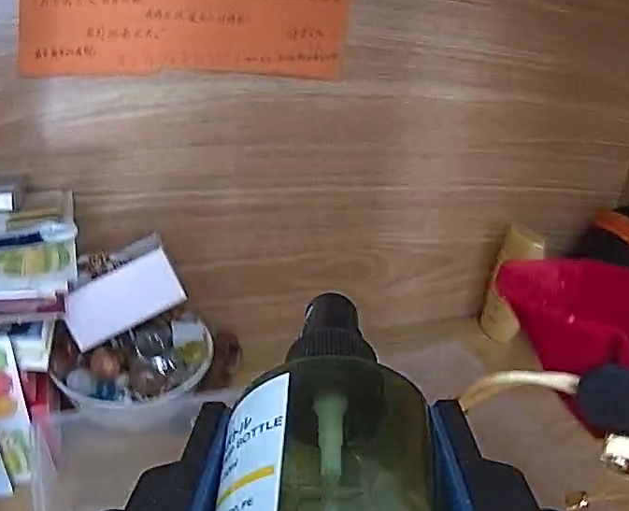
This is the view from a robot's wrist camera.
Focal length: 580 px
Q: dist the green translucent spray bottle at (335, 510) to pixel (401, 339)? Reply in plain English.
A: Straight-line distance, the green translucent spray bottle at (335, 510) to pixel (401, 339): 16.2 in.
Q: Can you measure the pouch at (578, 305) to pixel (277, 425)? Use a full sentence.
A: distance from the pouch at (578, 305) to pixel (277, 425) is roughly 4.2 in
Q: closest to cam between the pouch at (578, 305) and the green translucent spray bottle at (335, 510)? Use a full sentence.
A: Looking at the pouch at (578, 305) and the green translucent spray bottle at (335, 510), the camera sits closer to the green translucent spray bottle.
Q: From where this photo was taken, how far away is pixel (344, 52)? Use a full sentence.
A: The z-distance from the camera to pixel (344, 52) is 14.5 in.
